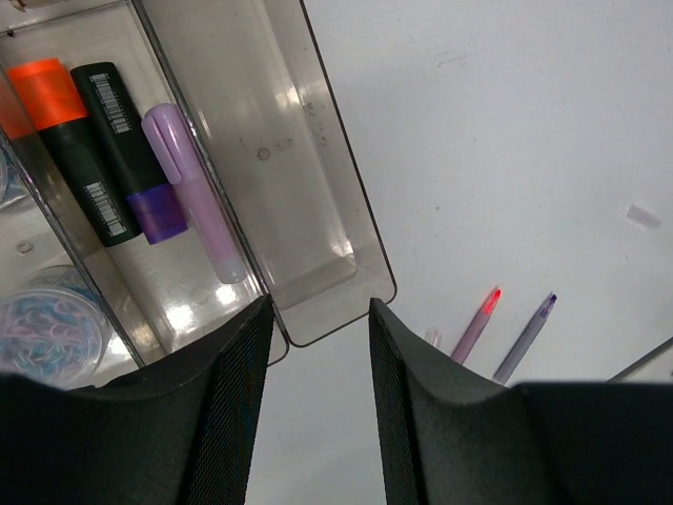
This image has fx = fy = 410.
Suppose the robot wants the purple highlighter at pixel (x=195, y=189) dead centre in its view. Should it rotate the camera left or right?

left

In 'the orange-black highlighter at pixel (x=63, y=126) is ___ the camera than the pink pen at pixel (x=475, y=321)', which phrase, farther from or closer to, would make the sentence wrong?

farther from

Sorting items by how far they are from the camera, closest first, does the purple highlighter at pixel (x=195, y=189) come after the pink pen at pixel (x=475, y=321)?

no

With the origin at the grey pen at pixel (x=526, y=330) and x increasing to the right in the image, is the purple highlighter at pixel (x=195, y=189)'s x coordinate negative or positive?

negative

If a fog effect that thickens with distance were added to this image, which of the purple highlighter at pixel (x=195, y=189) or the grey pen at pixel (x=526, y=330) would look more washed out?

the grey pen

Rotate this image 180 degrees: would the pink pen at pixel (x=475, y=321) then appear lower than the orange-black highlighter at pixel (x=63, y=126)?

no

